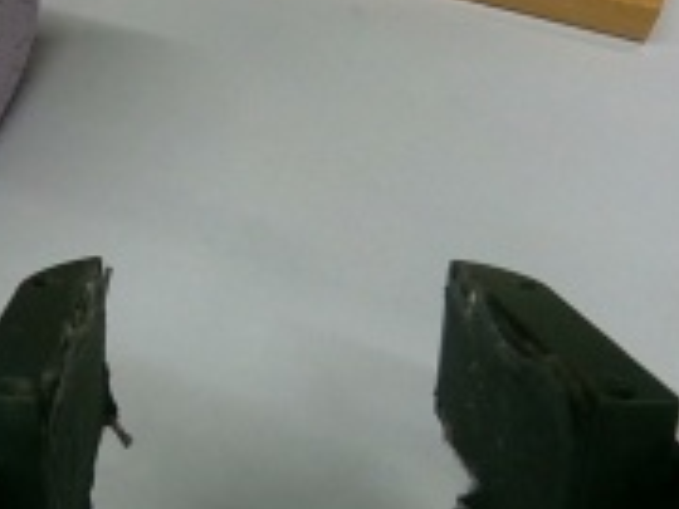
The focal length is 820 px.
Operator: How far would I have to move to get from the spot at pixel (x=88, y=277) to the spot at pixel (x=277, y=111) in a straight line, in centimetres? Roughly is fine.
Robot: 10
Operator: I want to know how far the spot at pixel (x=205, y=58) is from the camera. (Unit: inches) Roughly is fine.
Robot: 8
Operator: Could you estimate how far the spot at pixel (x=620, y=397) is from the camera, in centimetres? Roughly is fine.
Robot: 7
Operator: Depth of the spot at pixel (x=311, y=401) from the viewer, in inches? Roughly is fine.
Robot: 6
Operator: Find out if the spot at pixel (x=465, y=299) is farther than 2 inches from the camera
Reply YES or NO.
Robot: YES
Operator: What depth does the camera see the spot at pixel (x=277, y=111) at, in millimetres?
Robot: 188
